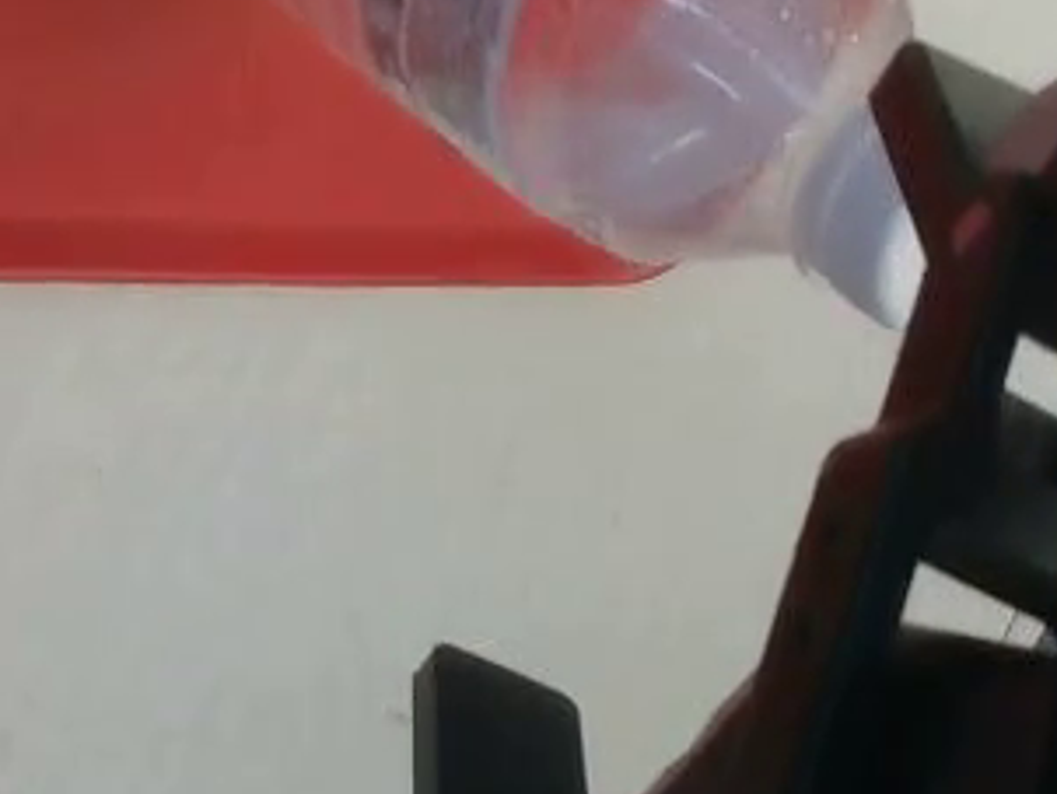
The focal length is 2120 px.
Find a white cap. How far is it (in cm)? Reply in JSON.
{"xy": [852, 229], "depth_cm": 30.2}
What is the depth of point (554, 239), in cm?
56.1
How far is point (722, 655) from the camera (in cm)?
71.3
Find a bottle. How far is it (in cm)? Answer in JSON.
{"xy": [652, 19], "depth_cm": 32.2}
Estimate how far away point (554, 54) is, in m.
0.33
